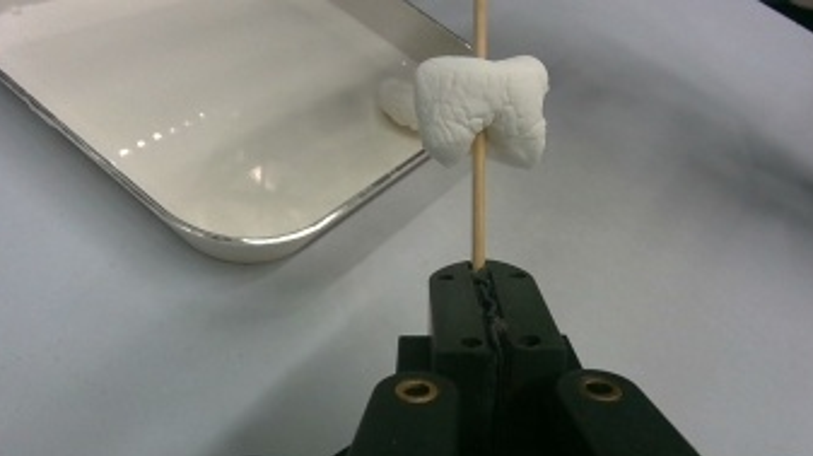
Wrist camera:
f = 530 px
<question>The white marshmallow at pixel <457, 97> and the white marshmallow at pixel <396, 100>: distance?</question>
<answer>9.6 cm</answer>
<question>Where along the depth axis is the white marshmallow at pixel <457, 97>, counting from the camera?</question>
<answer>12.6 cm</answer>
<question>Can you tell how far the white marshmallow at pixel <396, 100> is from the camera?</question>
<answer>21.5 cm</answer>
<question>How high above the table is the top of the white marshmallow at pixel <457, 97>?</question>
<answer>7.0 cm</answer>
